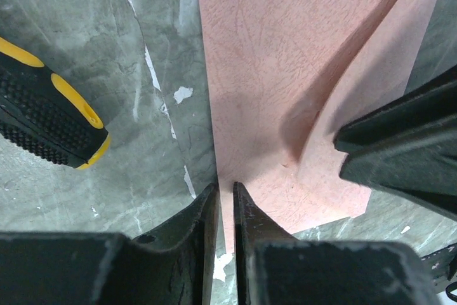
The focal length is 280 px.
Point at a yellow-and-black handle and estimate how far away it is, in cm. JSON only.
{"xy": [25, 101], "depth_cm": 7.8}
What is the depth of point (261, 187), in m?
0.162
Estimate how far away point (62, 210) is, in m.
0.131
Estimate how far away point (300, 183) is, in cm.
17.0
